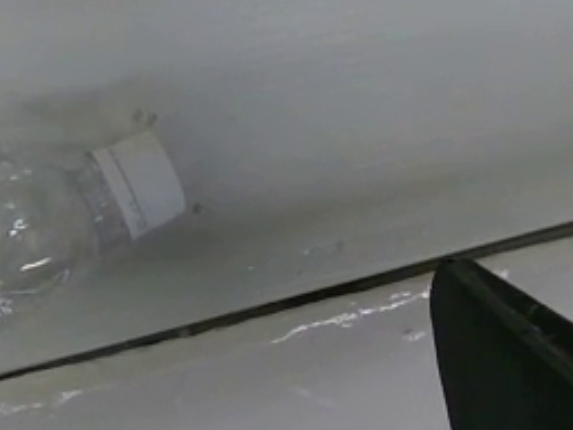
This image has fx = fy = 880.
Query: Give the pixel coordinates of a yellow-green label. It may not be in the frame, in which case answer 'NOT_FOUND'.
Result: NOT_FOUND
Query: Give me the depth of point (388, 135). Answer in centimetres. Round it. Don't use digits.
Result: thirty-five centimetres
